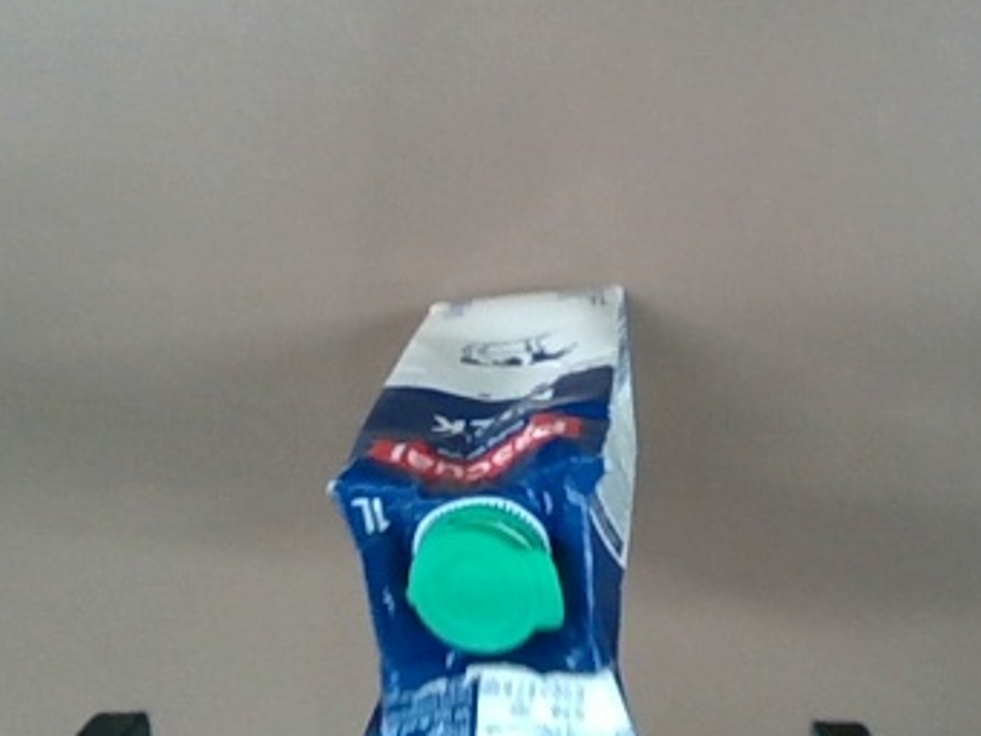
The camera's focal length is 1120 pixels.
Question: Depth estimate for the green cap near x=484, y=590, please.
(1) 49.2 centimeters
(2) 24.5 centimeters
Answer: (2) 24.5 centimeters

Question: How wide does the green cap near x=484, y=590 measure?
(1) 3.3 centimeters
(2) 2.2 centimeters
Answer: (1) 3.3 centimeters

